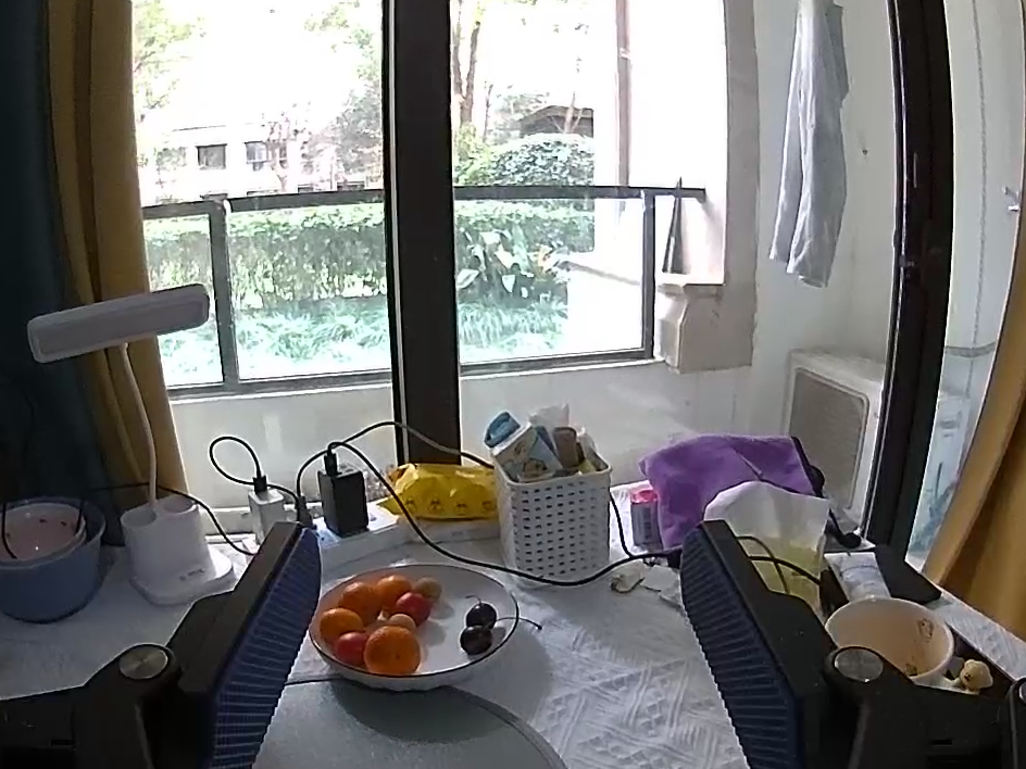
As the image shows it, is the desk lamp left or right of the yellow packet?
Left.
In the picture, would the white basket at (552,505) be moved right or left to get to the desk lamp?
Left.
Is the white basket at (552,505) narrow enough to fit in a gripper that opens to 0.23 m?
Yes.
